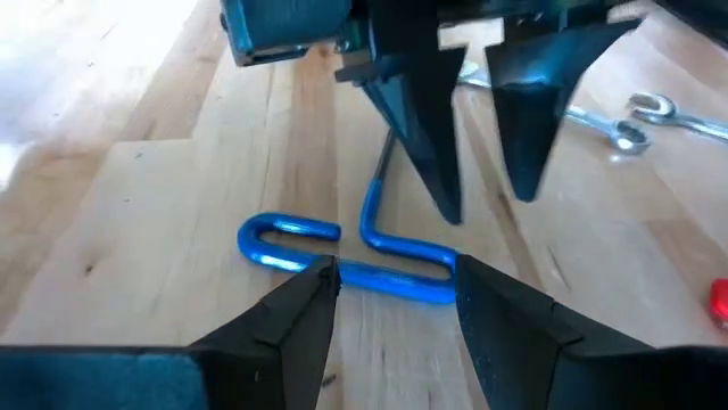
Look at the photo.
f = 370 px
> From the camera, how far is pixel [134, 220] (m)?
about 0.18 m
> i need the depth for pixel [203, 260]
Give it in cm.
about 16 cm
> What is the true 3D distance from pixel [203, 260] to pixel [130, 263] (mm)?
about 32 mm
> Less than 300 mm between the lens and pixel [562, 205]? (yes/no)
yes
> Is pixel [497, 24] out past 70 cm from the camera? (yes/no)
no
